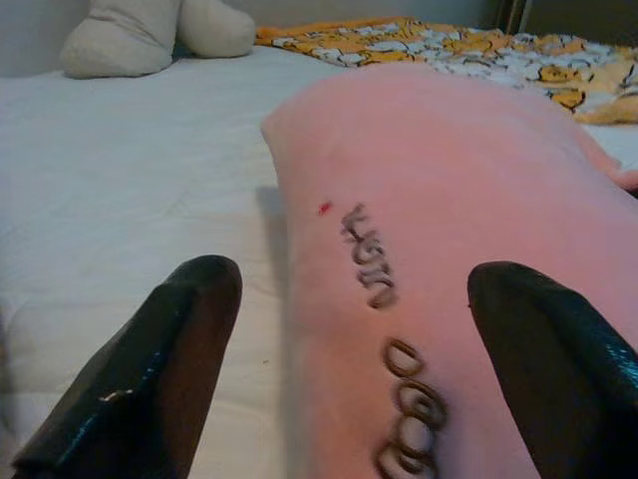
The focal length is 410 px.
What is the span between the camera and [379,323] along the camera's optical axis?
15.5 centimetres

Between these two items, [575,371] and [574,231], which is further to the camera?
[574,231]

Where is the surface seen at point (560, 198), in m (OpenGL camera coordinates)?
(0.110, 0.021, -0.187)

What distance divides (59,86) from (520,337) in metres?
1.047

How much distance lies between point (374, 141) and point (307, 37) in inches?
45.95

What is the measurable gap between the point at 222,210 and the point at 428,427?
37.2cm

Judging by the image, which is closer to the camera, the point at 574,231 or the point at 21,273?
the point at 574,231

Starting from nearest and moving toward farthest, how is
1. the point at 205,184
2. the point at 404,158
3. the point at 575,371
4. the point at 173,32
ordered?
the point at 575,371
the point at 404,158
the point at 205,184
the point at 173,32

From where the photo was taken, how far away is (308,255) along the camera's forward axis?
8.33 inches

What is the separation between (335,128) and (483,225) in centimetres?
12.9

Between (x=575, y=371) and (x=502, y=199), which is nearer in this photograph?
(x=575, y=371)

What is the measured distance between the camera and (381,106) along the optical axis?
0.876ft

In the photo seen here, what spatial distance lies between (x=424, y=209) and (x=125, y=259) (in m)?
0.302

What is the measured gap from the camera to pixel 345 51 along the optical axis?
1.102 metres

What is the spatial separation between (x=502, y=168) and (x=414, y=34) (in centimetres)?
130.4

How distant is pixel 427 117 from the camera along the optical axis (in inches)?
9.73

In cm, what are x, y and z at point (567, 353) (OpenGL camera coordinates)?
(4.0, -1.8, -6.7)

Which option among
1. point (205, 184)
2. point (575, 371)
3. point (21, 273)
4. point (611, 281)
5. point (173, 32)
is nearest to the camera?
point (575, 371)

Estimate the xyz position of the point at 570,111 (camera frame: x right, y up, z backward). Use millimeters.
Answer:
(466, 250, -756)

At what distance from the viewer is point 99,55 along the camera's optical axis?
896mm

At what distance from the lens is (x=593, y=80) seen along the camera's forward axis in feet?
2.803

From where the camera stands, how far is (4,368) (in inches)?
10.82

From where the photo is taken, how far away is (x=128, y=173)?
529mm
